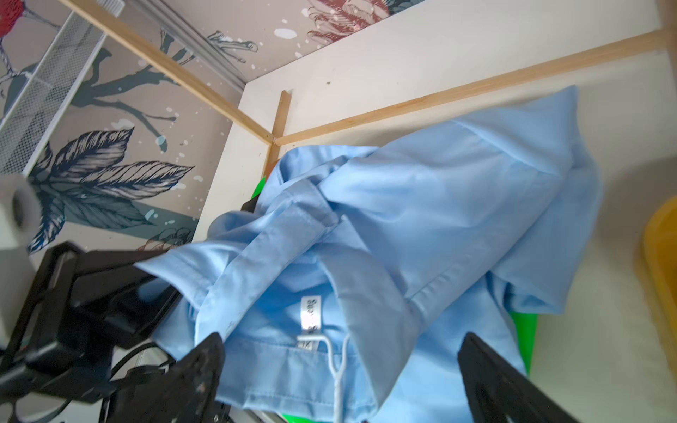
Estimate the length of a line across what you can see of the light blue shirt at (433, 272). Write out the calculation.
Real size ~ 32.8 cm
Edge pixels: (154, 335), (587, 239)
Size in pixels = sqrt((587 - 154)**2 + (335 - 239)**2) = 444 px
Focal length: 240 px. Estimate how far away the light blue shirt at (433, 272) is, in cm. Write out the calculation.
Depth = focal length * real size / size in pixels = 240 * 32.8 / 444 = 17.7 cm
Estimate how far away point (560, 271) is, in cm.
14.8
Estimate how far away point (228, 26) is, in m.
0.662
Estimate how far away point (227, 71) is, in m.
0.787
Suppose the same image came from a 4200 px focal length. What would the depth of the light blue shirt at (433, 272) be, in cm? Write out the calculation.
Depth = focal length * real size / size in pixels = 4200 * 32.8 / 444 = 310.3 cm
